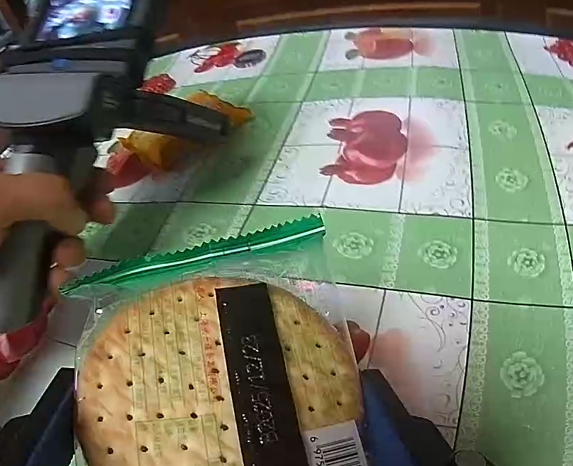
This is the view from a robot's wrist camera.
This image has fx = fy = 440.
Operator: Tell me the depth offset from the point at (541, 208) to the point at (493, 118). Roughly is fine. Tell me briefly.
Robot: About 7 cm further away.
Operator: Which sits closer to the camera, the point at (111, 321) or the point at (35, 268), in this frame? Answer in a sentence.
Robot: The point at (111, 321) is closest.
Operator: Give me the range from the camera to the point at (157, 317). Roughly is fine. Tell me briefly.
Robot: Close to 11 cm.
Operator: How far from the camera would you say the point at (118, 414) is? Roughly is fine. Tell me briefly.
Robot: Roughly 9 cm.
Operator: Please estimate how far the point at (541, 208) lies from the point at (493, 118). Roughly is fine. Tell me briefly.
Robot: Somewhere around 10 cm.
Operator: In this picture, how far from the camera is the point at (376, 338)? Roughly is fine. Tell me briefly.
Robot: 20 cm or so.
